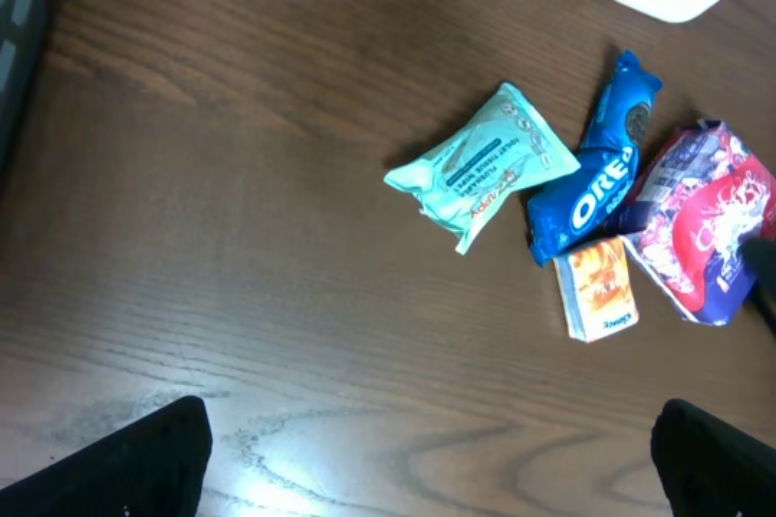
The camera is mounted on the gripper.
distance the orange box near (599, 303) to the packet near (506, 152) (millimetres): 141
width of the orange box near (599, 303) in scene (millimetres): 54
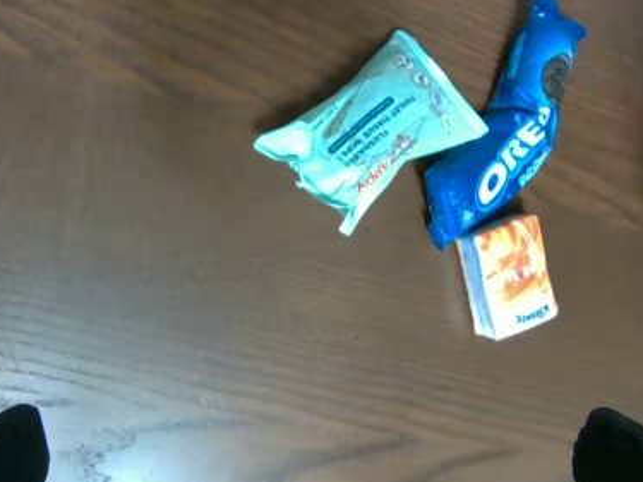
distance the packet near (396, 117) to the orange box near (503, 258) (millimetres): 119
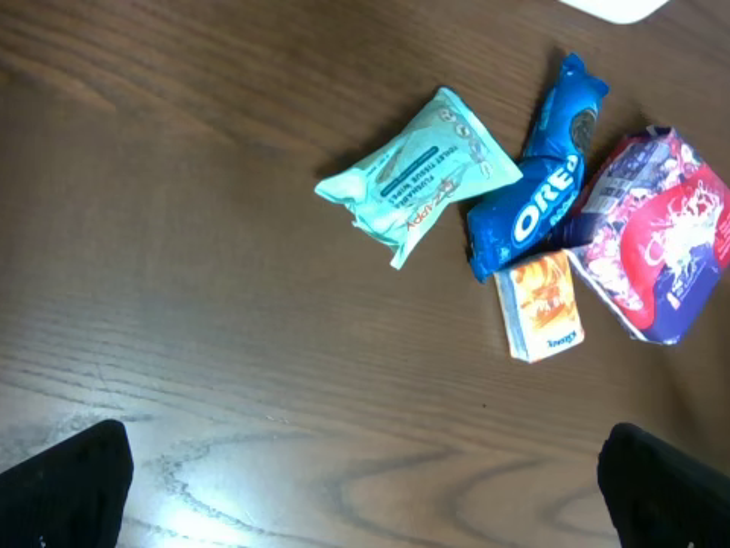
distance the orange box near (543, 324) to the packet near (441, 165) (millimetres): 142
